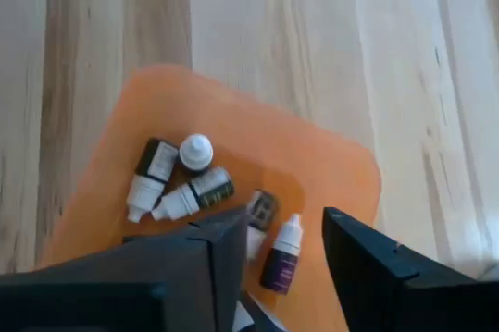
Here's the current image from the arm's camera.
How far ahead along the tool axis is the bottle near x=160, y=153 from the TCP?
56 mm

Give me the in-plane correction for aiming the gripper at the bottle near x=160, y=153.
64 mm left, then 7 mm up

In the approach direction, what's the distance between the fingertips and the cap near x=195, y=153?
51 mm

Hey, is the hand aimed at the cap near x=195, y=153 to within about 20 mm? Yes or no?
no

